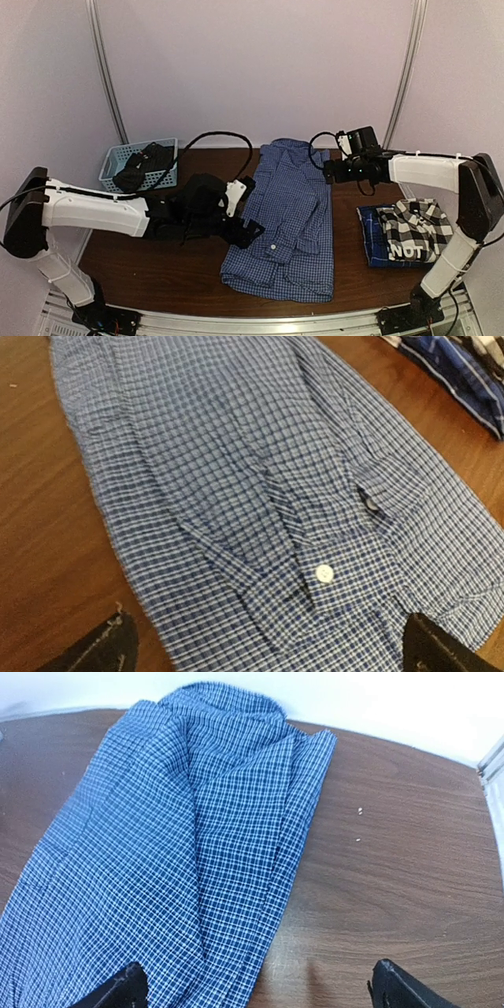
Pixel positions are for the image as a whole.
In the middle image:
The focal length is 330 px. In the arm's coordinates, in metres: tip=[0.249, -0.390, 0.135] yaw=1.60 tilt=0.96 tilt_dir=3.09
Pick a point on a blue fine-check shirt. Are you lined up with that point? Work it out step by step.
Blue fine-check shirt: at (238, 447)
Where the gripper would land, going straight down: (248, 637)
Gap right in the picture ≈ -0.013 m
Gap up in the picture ≈ 0.142 m
Picture right, in the arm's axes = (cos(yaw), sin(yaw)) = (cos(1.60), sin(1.60)) = (-0.029, 1.000)
Picture up, in the arm's axes = (-sin(yaw), cos(yaw)) = (-1.000, -0.029)
Move = gap right × picture right + gap up × picture up = -0.013 × (-0.029, 1.000) + 0.142 × (-1.000, -0.029) = (-0.142, -0.017) m
New position = tip + move = (0.249, -0.390) + (-0.142, -0.017) = (0.107, -0.407) m
Distance to move = √((-0.142)² + (-0.017)²) = 0.143 m
Lined up (within 0.02 m)? 0.143 ≥ 0.02, so no
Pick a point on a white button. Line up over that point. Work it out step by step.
White button: at (325, 573)
Where the gripper would land, going straight down: (248, 637)
Gap right in the picture ≈ 0.051 m
Gap up in the picture ≈ 0.044 m
Picture right, in the arm's axes = (cos(yaw), sin(yaw)) = (cos(1.60), sin(1.60)) = (-0.029, 1.000)
Picture up, in the arm's axes = (-sin(yaw), cos(yaw)) = (-1.000, -0.029)
Move = gap right × picture right + gap up × picture up = 0.051 × (-0.029, 1.000) + 0.044 × (-1.000, -0.029) = (-0.045, 0.050) m
New position = tip + move = (0.249, -0.390) + (-0.045, 0.050) = (0.204, -0.340) m
Distance to move = √((-0.045)² + 0.050²) = 0.067 m
Already lined up (within 0.02 m)? 0.067 ≥ 0.02, so no
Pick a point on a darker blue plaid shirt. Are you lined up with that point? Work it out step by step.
Darker blue plaid shirt: at (452, 364)
Where the gripper would land, going straight down: (248, 637)
Gap right in the picture ≈ 0.228 m
Gap up in the picture ≈ 0.273 m
Picture right, in the arm's axes = (cos(yaw), sin(yaw)) = (cos(1.60), sin(1.60)) = (-0.029, 1.000)
Picture up, in the arm's axes = (-sin(yaw), cos(yaw)) = (-1.000, -0.029)
Move = gap right × picture right + gap up × picture up = 0.228 × (-0.029, 1.000) + 0.273 × (-1.000, -0.029) = (-0.280, 0.220) m
New position = tip + move = (0.249, -0.390) + (-0.280, 0.220) = (-0.031, -0.170) m
Distance to move = √((-0.280)² + 0.220²) = 0.356 m
Lined up (within 0.02 m)? 0.356 ≥ 0.02, so no
